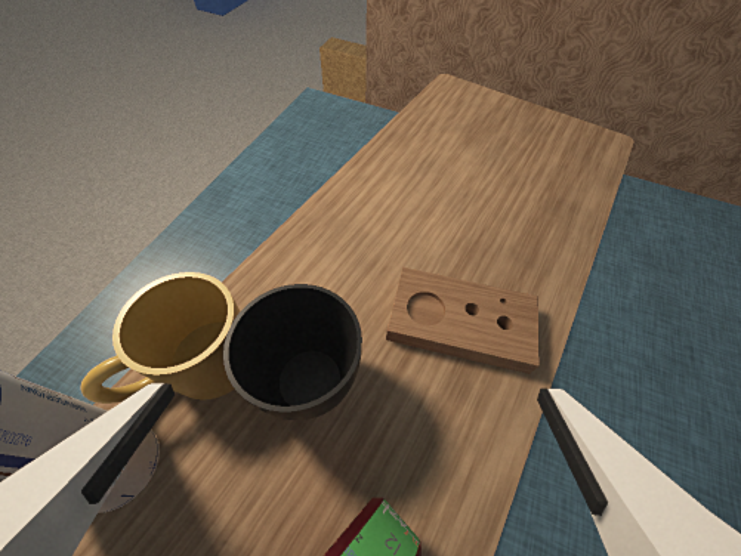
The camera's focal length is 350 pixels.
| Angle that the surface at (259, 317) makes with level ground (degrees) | 86 |
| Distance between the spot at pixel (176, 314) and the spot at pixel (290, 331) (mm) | 86 |
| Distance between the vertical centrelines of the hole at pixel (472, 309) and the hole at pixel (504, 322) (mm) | 28 |
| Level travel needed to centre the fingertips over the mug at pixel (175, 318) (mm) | 136 |
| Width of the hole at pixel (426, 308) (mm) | 32 |
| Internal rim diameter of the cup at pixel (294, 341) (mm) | 74 |
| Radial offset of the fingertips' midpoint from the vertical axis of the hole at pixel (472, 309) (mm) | 141 |
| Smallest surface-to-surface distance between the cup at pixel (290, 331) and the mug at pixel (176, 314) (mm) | 4 |
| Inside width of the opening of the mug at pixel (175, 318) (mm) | 64 |
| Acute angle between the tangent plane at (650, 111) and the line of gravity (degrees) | 0 |
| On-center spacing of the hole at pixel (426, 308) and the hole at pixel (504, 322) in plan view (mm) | 64 |
